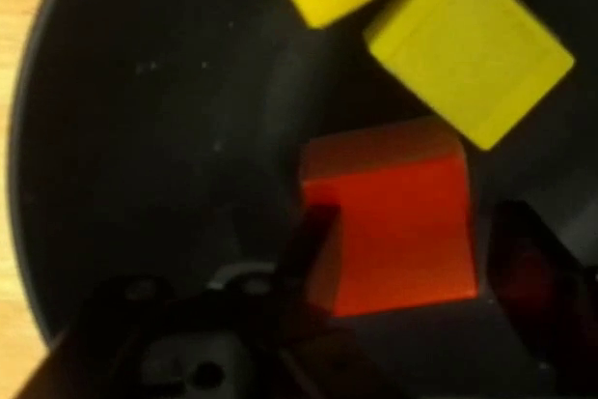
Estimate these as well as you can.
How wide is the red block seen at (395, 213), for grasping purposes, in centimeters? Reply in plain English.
To fit around the red block seen at (395, 213), the fingers should spread 2.9 cm.

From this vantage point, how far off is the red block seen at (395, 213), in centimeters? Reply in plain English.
Looking through the camera, the red block seen at (395, 213) is about 15.3 cm away.

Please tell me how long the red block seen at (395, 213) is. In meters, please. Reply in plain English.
Based on the photo, the length of the red block seen at (395, 213) is estimated at 0.041 m.

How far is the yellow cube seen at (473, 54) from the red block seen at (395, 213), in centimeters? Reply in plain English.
The Euclidean distance from the yellow cube seen at (473, 54) to the red block seen at (395, 213) measures 3.7 cm.

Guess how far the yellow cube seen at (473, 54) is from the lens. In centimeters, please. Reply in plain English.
The estimated depth of the yellow cube seen at (473, 54) from the camera is 14.4 cm.

